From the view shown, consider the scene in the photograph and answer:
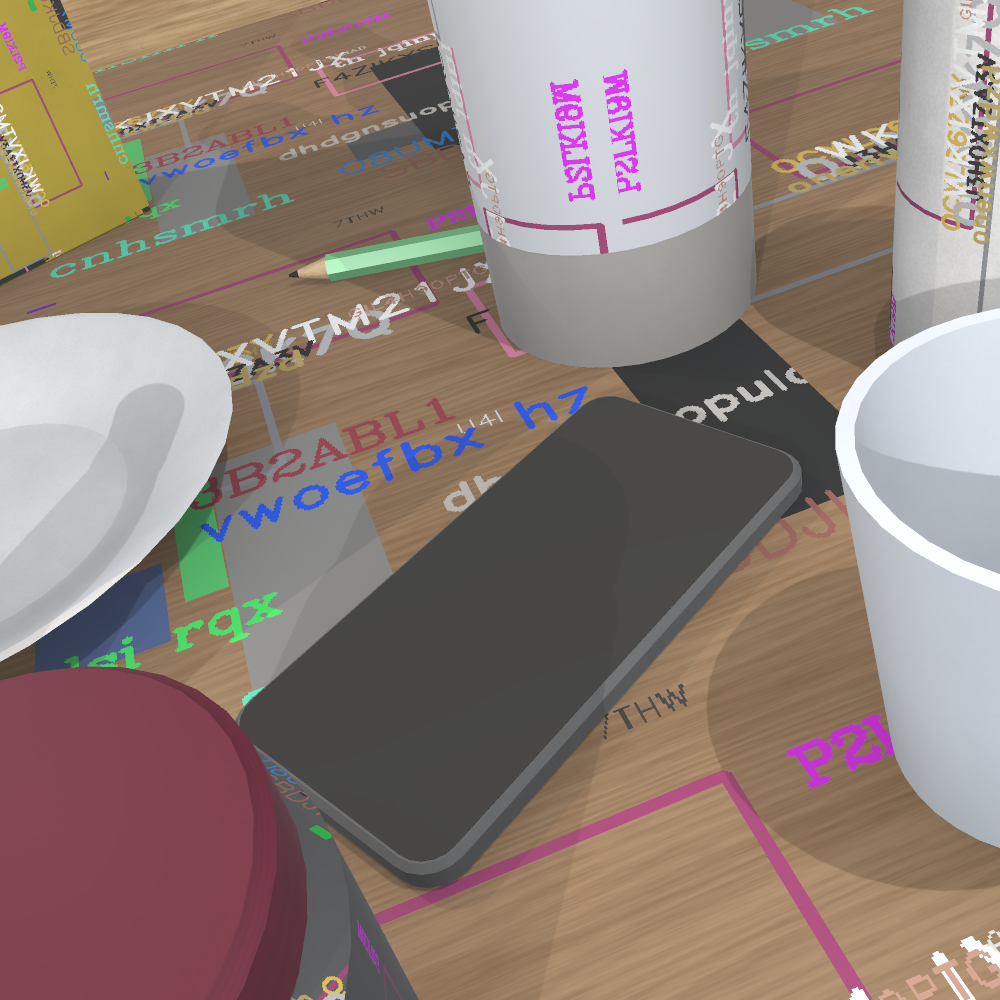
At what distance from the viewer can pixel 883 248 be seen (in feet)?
1.203

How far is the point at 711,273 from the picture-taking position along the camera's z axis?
333 millimetres

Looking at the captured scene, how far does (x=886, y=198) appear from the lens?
1.282 ft

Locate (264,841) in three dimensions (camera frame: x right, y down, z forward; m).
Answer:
(-0.026, 0.038, 0.121)

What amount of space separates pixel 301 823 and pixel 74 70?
1.387 feet

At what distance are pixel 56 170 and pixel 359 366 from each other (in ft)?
0.663

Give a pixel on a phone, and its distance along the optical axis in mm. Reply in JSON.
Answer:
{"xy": [515, 632], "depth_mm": 258}

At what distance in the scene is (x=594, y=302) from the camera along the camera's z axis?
331mm

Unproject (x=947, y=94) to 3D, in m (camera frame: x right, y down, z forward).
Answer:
(0.102, -0.092, 0.250)

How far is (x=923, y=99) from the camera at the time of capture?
0.847 feet

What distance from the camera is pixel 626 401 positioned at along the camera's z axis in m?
0.317

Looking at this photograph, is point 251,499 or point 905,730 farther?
point 251,499

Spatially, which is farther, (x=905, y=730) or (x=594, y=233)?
(x=594, y=233)

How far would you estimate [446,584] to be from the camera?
0.274 metres

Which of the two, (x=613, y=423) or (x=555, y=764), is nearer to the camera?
(x=555, y=764)

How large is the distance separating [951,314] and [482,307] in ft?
0.535

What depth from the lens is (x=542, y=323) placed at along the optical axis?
1.132 feet

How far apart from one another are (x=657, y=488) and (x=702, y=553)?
0.027 meters
